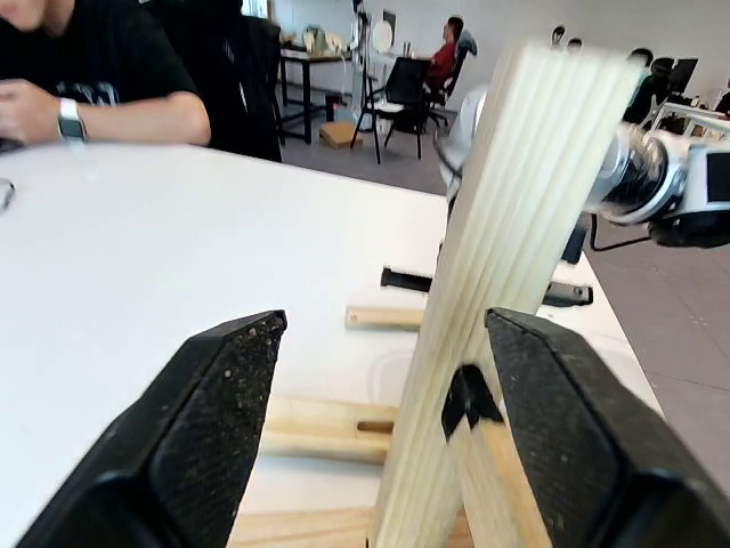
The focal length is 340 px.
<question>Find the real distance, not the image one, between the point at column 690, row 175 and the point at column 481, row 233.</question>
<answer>27.4 centimetres.</answer>
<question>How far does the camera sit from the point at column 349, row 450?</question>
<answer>23.4 centimetres.</answer>
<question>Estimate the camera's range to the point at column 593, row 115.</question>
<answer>10.4 centimetres.</answer>
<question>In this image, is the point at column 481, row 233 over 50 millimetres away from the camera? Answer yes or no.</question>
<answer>Yes.</answer>
